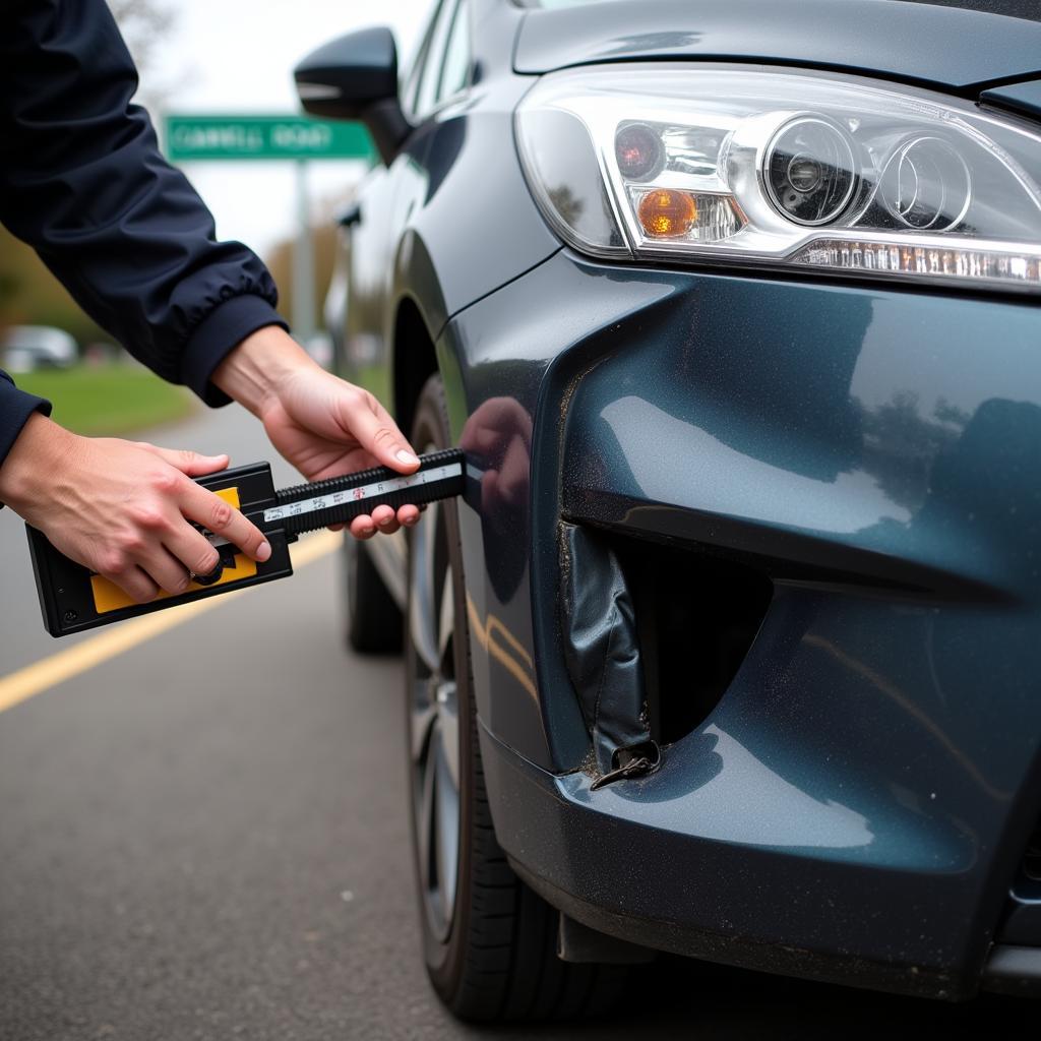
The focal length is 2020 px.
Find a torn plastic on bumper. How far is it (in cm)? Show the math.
Position in the image: (605, 657)
Opposite edges: (577, 526), (627, 776)
Apparent size = √((627 - 577)² + (776 - 526)²) = 255 px
Real size ≈ 19.7 cm
Depth = focal length × real size / apparent size = 2020 × 19.7 / 255 = 156.1 cm
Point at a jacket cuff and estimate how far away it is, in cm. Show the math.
Position in the image: (223, 342)
Opposite edges: (187, 385), (258, 297)
Apparent size = √((258 - 187)² + (385 - 297)²) = 113 px
Real size ≈ 10.4 cm
Depth = focal length × real size / apparent size = 2020 × 10.4 / 113 = 185.9 cm
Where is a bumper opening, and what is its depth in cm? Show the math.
Position in the image: (653, 633)
Opposite edges: (615, 767), (661, 544)
Apparent size = √((661 - 615)² + (767 - 544)²) = 228 px
Real size ≈ 18.0 cm
Depth = focal length × real size / apparent size = 2020 × 18.0 / 228 = 159.5 cm
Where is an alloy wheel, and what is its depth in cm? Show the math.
Position in the image: (433, 721)
Opposite edges: (429, 449), (441, 937)
Apparent size = √((441 - 429)² + (937 - 449)²) = 488 px
Real size ≈ 48.1 cm
Depth = focal length × real size / apparent size = 2020 × 48.1 / 488 = 199.1 cm
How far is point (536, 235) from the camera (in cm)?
161.4
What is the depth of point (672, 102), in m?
1.58
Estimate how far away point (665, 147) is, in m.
1.56
